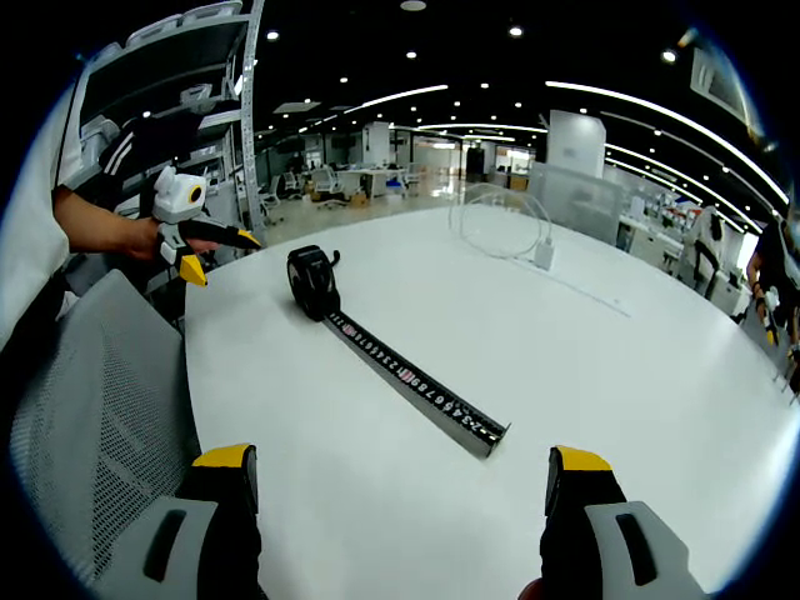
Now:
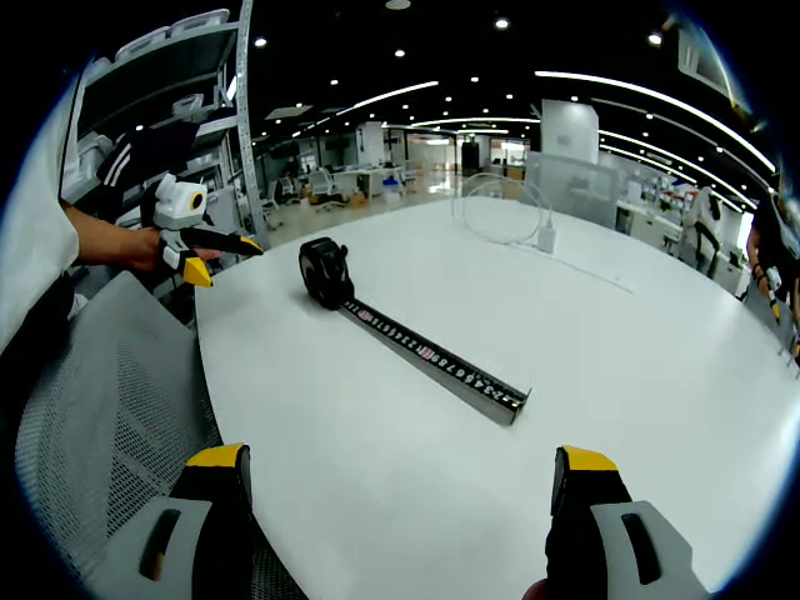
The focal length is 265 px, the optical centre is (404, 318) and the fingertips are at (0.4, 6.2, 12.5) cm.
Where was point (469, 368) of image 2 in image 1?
[449, 395]
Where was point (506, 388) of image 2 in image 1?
[485, 419]
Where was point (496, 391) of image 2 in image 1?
[475, 422]
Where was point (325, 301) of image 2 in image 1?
[310, 312]
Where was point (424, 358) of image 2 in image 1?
[404, 381]
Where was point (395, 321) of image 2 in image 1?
[378, 339]
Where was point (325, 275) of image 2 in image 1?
[311, 285]
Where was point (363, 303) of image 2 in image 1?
[347, 316]
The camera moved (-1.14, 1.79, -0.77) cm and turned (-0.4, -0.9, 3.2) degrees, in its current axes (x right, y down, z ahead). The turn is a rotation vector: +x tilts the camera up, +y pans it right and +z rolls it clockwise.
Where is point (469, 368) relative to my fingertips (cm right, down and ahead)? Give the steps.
In image 1: (449, 395)
Lens distortion: too large to triangulate
Depth by eye ≈ 22.1 cm
Right of the camera ≈ 5.6 cm
Down from the camera ≈ 4.3 cm
From the fingertips = (right, down, depth) - fingertips = (5.6, 4.3, 22.1) - (0.4, 6.2, 12.5) = (5.2, -1.9, 9.6) cm
Between the fingers? no
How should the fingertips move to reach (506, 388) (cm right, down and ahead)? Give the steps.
In image 1: (485, 419)
Lens distortion: too large to triangulate
Depth by eye ≈ 19.6 cm
Right of the camera ≈ 8.2 cm
Down from the camera ≈ 5.6 cm
From the fingertips = (right, down, depth) - fingertips = (8.2, 5.6, 19.6) - (0.4, 6.2, 12.5) = (7.8, -0.6, 7.1) cm
Between the fingers? no
